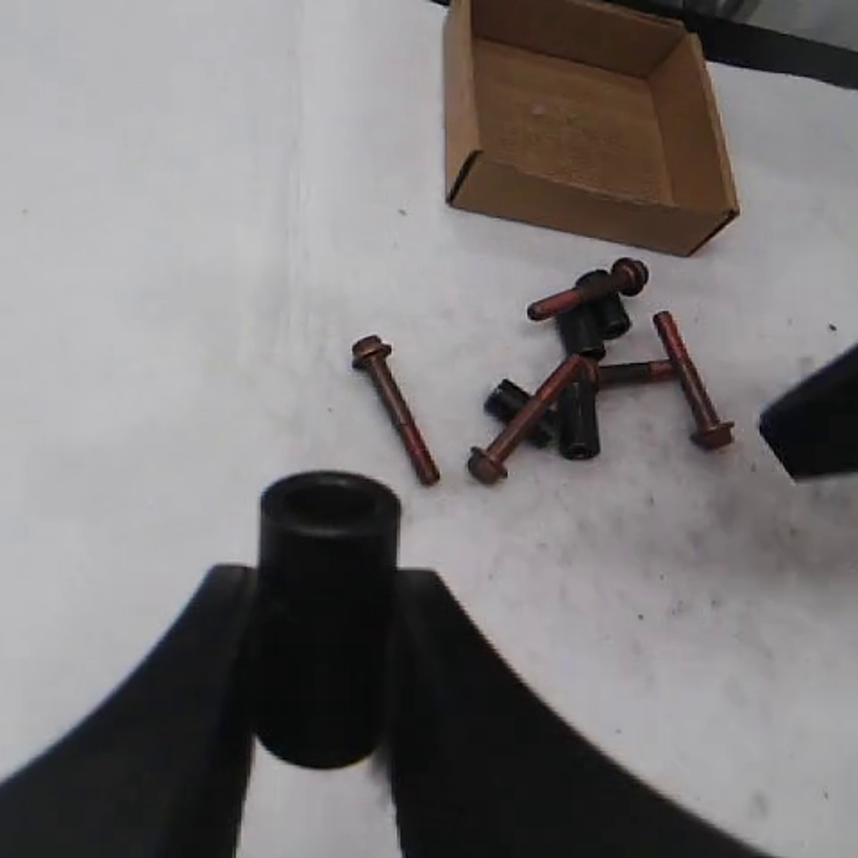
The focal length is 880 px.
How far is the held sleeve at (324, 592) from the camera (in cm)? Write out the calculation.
Physical size: about 3.7 cm
Edge pixels: (314, 767), (332, 473)
Size in the image = sqrt((332 - 314)^2 + (767 - 473)^2) = 295 px
Distance from the camera = focal length * physical size / size in the image = 880 * 3.7 / 295 = 11.0 cm
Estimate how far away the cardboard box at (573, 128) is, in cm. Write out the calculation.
Physical size: about 15.8 cm
Edge pixels: (445, 128), (721, 128)
Size in the image = 721 - 445 = 276 px
Distance from the camera = focal length * physical size / size in the image = 880 * 15.8 / 276 = 50.4 cm
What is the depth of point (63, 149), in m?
0.436
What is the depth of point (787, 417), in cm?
25.9
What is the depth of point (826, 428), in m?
0.254
